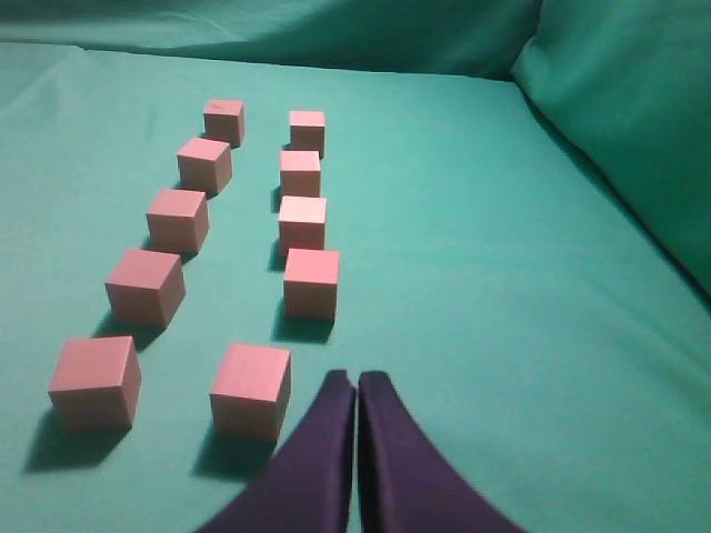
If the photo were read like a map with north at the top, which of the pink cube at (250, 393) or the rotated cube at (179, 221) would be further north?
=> the rotated cube
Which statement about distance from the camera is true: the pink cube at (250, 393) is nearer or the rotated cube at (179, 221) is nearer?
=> the pink cube is nearer
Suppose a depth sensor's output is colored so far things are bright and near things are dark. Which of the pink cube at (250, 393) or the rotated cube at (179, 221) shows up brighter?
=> the rotated cube
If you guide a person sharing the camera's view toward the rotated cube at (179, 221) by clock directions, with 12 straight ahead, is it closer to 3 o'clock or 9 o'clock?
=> 9 o'clock
